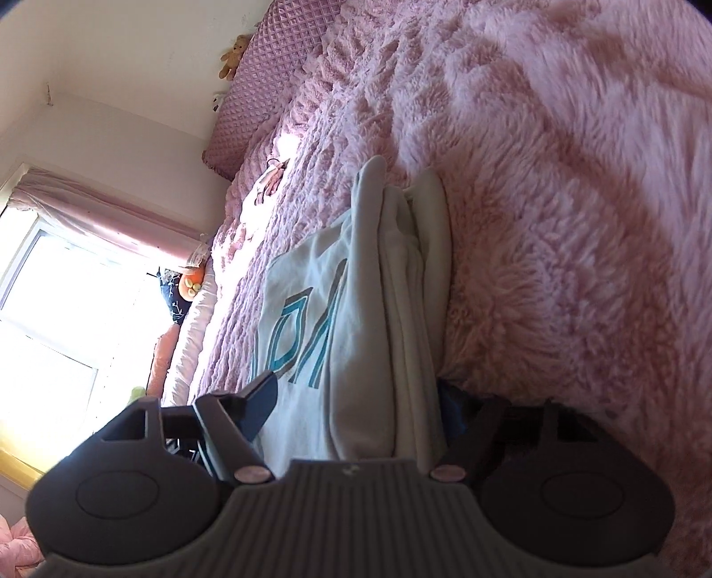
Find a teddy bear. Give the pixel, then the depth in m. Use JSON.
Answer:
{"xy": [234, 55], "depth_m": 1.479}

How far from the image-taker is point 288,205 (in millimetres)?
736

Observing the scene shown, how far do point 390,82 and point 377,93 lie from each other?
3.0cm

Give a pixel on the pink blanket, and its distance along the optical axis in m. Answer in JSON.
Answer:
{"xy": [556, 177], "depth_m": 0.096}

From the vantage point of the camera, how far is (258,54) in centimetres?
135.3

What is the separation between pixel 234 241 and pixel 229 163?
81.8 cm

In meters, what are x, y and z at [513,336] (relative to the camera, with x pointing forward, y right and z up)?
(0.097, 0.051, -0.011)

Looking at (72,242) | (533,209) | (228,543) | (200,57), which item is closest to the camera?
(228,543)

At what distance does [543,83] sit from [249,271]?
0.902 metres

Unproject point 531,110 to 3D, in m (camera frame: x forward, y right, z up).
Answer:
(0.115, 0.080, 0.084)

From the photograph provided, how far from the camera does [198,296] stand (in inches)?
64.32

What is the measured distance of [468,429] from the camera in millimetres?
74

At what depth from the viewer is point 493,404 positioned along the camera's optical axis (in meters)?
0.084

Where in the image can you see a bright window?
(53, 289)

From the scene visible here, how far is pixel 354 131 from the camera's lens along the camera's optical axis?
39.4cm

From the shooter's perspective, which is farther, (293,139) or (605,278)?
(293,139)

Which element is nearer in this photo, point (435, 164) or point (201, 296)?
point (435, 164)

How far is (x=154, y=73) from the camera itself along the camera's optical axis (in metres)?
1.573

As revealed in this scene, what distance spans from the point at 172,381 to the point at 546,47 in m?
1.673

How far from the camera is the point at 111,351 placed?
1851 millimetres
